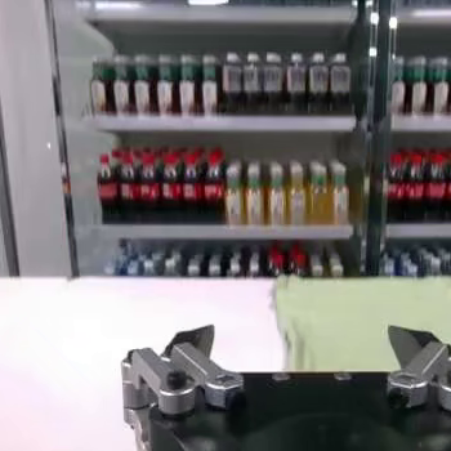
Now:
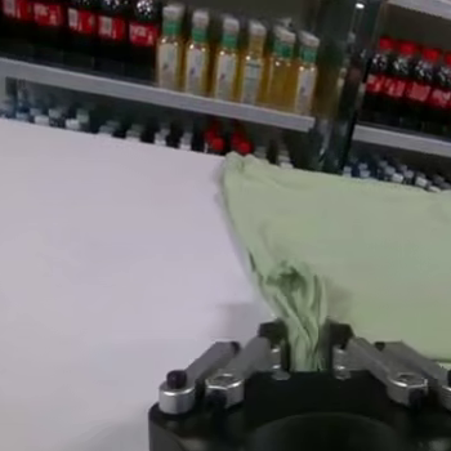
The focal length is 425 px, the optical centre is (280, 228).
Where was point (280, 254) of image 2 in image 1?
[308, 331]
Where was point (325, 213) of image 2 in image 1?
[339, 303]
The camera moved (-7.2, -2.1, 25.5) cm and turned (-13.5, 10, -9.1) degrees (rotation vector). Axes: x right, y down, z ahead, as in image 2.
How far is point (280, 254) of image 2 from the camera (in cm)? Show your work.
In image 1: (308, 331)
Lens distortion: small
Corrected for the turn = (308, 331) rotated by (13.5, -10, 9.1) degrees = (225, 227)
Parallax in x = 225 - 280 = -55 px
Pixels from centre = 225 - 280 = -55 px
Depth = (focal length * move right - pixels from centre * move ahead) / parallax = (425 * (-7.2) - (-55) * 25.5) / (-55) = (-3060 - (-1402.5)) / (-55) = -1657.5 / (-55) = 30.1 cm
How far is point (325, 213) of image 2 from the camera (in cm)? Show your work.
In image 1: (339, 303)
Lens distortion: small
Corrected for the turn = (339, 303) rotated by (13.5, -10, 9.1) degrees = (260, 204)
Parallax in x = 260 - 325 = -65 px
Pixels from centre = 260 - 280 = -20 px
Depth = (focal length * move right - pixels from centre * move ahead) / parallax = (425 * (-7.2) - (-20) * 25.5) / (-65) = (-3060 - (-510)) / (-65) = -2550 / (-65) = 39.2 cm
